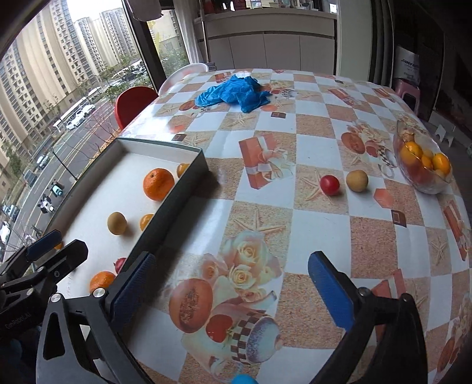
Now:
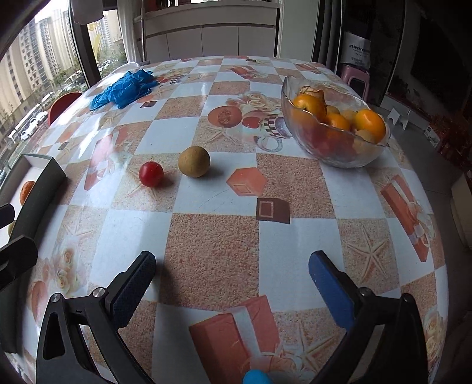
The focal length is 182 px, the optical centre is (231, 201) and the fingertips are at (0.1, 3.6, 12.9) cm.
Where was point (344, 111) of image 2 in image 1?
[425, 151]
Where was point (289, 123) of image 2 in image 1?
[398, 158]
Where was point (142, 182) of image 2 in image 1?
[323, 190]
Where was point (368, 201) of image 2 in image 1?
[438, 217]
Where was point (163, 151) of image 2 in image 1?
[323, 165]
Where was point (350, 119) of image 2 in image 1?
[429, 157]
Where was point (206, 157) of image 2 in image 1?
[367, 179]
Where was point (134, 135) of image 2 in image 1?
[286, 145]
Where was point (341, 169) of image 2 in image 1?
[424, 194]
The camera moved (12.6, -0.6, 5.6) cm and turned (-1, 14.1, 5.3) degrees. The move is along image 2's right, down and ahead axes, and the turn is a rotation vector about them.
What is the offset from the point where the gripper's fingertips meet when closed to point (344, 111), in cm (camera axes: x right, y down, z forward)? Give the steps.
In image 1: (425, 151)
Lens distortion: too large to triangulate
Estimated depth ≈ 16.8 cm
Right of the camera ≈ 13.7 cm
Down from the camera ≈ -10.9 cm
From the fingertips = (right, down, depth) − fingertips = (13.7, -10.9, 16.8) − (0.1, 3.6, 12.9) = (13.6, -14.5, 3.9) cm
Between the fingers? no
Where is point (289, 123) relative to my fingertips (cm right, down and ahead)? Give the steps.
In image 1: (398, 158)
Lens distortion: too large to triangulate
Estimated depth ≈ 15.5 cm
Right of the camera ≈ 5.5 cm
Down from the camera ≈ -7.4 cm
From the fingertips = (right, down, depth) − fingertips = (5.5, -7.4, 15.5) − (0.1, 3.6, 12.9) = (5.4, -11.0, 2.6) cm
Between the fingers? no
